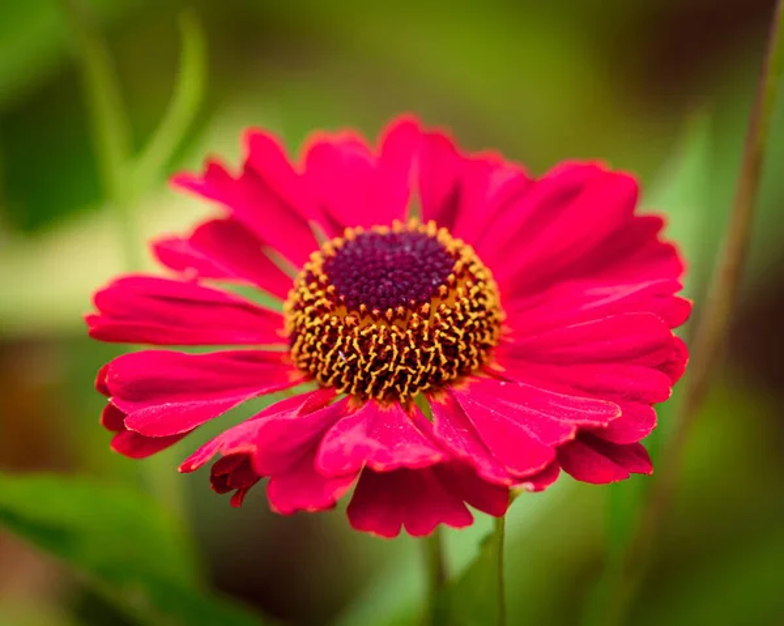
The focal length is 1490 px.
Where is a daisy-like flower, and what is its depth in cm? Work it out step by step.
Pixel: (401, 327)
Opposite edges: (98, 337), (689, 311)
Span in pixels = √((689 - 98)² + (337 - 311)²) = 592 px
Physical span ≈ 5.1 cm
Depth = focal length · physical span / span in pixels = 1490 · 5.1 / 592 = 12.8 cm
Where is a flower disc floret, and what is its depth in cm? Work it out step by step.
Pixel: (392, 313)
Opposite edges: (288, 326), (497, 299)
Span in pixels = √((497 - 288)² + (326 - 299)²) = 211 px
Physical span ≈ 1.8 cm
Depth = focal length · physical span / span in pixels = 1490 · 1.8 / 211 = 12.7 cm
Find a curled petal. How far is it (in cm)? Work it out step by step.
Pixel: (190, 387)
Opposite edges: (111, 395), (299, 374)
Span in pixels = √((299 - 111)² + (395 - 374)²) = 189 px
Physical span ≈ 1.5 cm
Depth = focal length · physical span / span in pixels = 1490 · 1.5 / 189 = 11.8 cm
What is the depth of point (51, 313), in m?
0.189
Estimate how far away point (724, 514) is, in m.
0.192
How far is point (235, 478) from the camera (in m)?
0.111
